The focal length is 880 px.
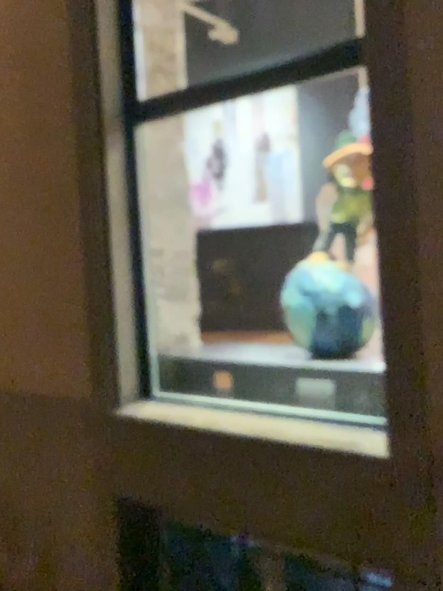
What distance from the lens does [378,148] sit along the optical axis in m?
2.90

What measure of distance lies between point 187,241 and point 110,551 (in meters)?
1.62

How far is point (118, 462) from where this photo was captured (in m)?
4.06

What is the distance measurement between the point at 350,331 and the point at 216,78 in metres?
1.22

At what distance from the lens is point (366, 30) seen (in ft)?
9.49

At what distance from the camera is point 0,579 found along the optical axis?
4868mm

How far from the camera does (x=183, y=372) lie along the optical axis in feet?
13.8

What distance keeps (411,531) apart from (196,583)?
165 cm

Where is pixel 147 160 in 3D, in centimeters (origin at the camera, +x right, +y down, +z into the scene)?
(-37, -67, 434)

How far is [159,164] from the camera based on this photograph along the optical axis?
4.44 metres

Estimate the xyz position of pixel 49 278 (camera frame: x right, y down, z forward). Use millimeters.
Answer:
(-858, -83, 4349)

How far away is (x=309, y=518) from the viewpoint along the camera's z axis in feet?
10.6

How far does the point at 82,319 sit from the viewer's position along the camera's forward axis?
164 inches

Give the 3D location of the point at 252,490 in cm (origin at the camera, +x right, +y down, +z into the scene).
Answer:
(12, 74, 343)

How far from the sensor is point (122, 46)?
4068mm

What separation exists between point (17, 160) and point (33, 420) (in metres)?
1.36

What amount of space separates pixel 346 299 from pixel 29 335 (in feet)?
5.73
